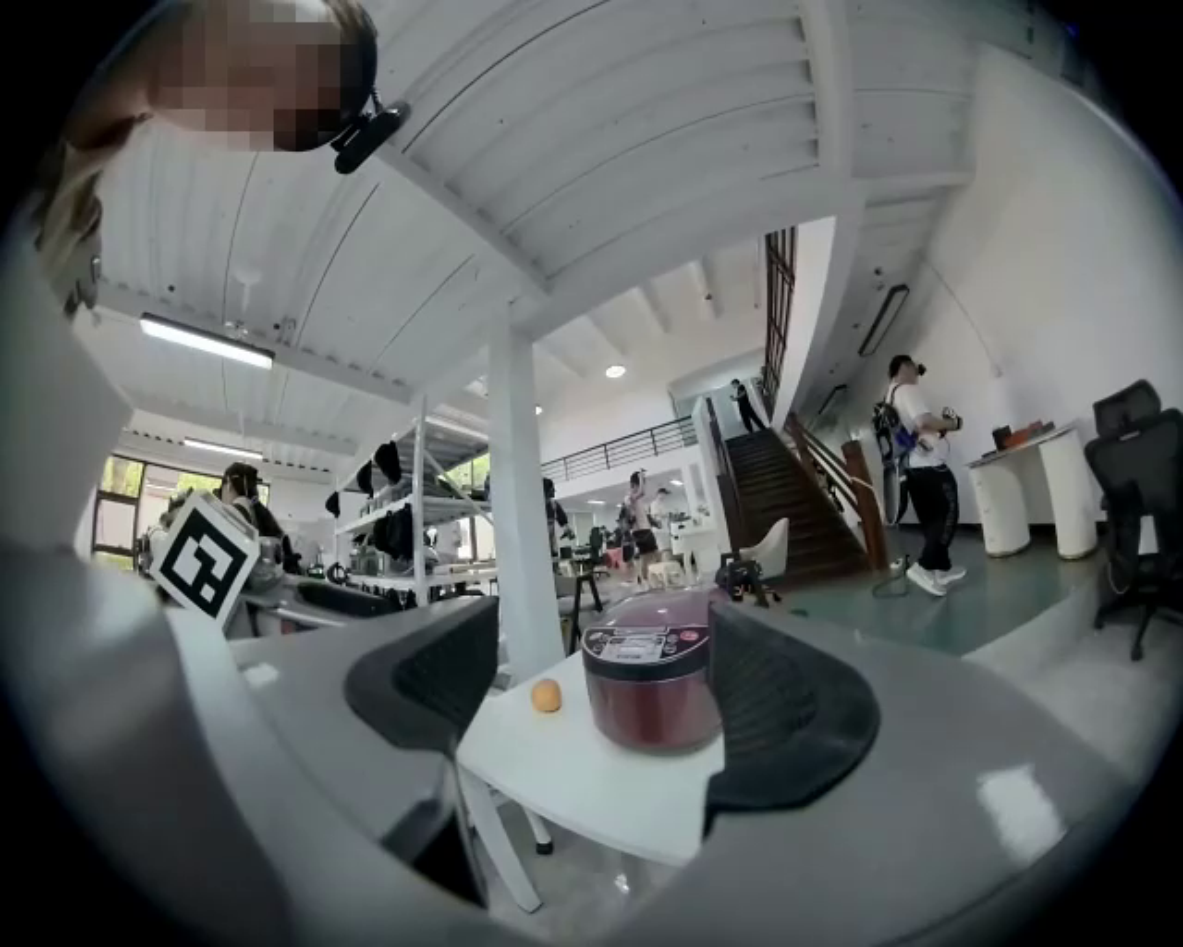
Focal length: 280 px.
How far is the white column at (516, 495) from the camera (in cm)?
166.9
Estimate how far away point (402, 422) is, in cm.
268.3
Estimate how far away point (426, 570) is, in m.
1.636
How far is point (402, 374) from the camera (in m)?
2.341
